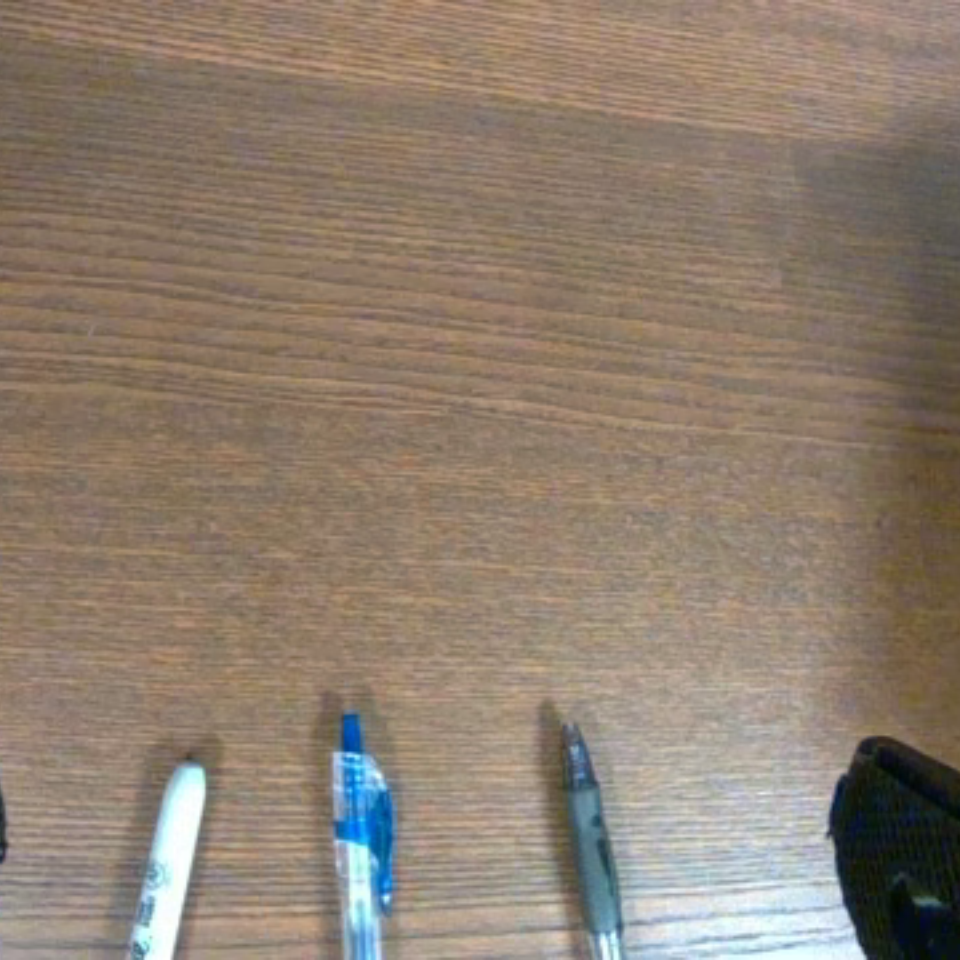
### With a horizontal ruler's zero at the left edge of the photo, which has the smaller reading, the blue pen at (361, 788) or the white marker at (182, 798)?
the white marker

### If the white marker at (182, 798) and the blue pen at (361, 788) were packed in a box in reverse order from how the photo shows them, which side would the white marker at (182, 798) be on, left or right?
right

